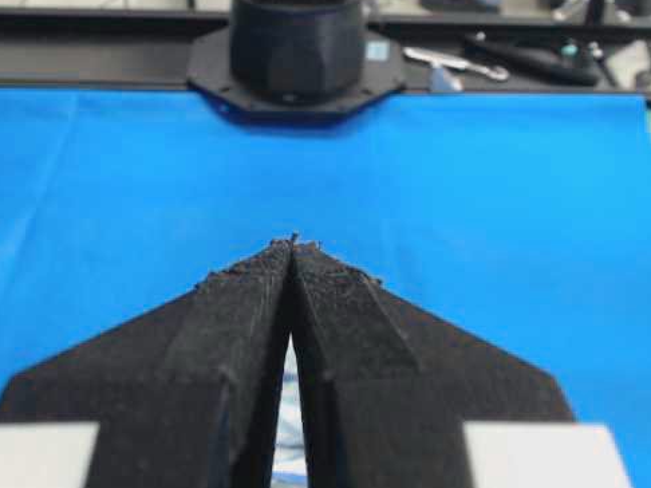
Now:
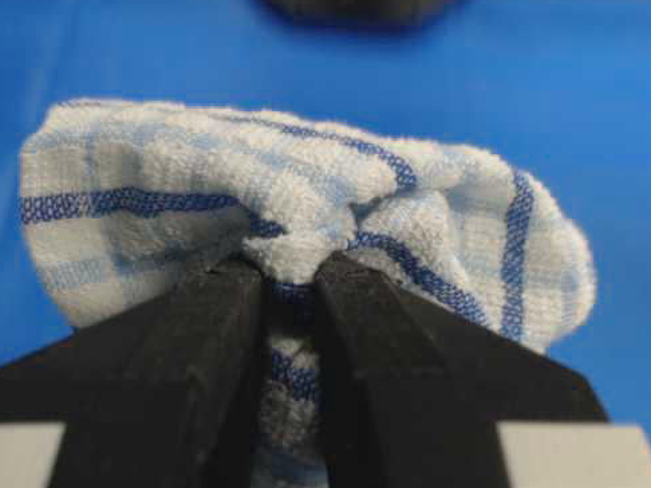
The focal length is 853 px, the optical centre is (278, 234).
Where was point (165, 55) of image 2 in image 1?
[148, 149]
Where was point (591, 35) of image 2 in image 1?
[478, 124]
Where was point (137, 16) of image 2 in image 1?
[125, 126]
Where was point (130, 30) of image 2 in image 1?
[120, 135]
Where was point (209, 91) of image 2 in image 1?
[183, 170]
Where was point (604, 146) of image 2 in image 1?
[491, 192]
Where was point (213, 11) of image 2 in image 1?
[185, 121]
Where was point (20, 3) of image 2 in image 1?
[33, 121]
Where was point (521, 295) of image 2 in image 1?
moved
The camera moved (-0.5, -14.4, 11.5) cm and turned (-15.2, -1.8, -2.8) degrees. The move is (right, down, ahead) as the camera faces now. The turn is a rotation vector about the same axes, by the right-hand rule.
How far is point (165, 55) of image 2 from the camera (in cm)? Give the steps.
Same point in image 1: (148, 149)
Lens distortion: small
Without the rotation = (148, 149) rotated by (15.2, 1.8, 2.8) degrees = (178, -97)
Parallax in y = -97 - 55 = -152 px
Pixels from centre = -97 - 234 = -331 px
Depth = (focal length × move down - pixels from centre × move ahead) / parallax = (853 × (-14.4) - (-331) × 11.5) / (-152) = (-12283.2 - (-3806.5)) / (-152) = -8476.7 / (-152) = 55.8 cm
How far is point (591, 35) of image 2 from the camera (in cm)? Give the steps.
Same point in image 1: (478, 124)
Lens distortion: small
Without the rotation = (478, 124) rotated by (15.2, 1.8, 2.8) degrees = (534, -110)
Parallax in y = -110 - 35 = -145 px
Pixels from centre = -110 - 234 = -344 px
Depth = (focal length × move down - pixels from centre × move ahead) / parallax = (853 × (-14.4) - (-344) × 11.5) / (-145) = (-12283.2 - (-3956)) / (-145) = -8327.2 / (-145) = 57.4 cm
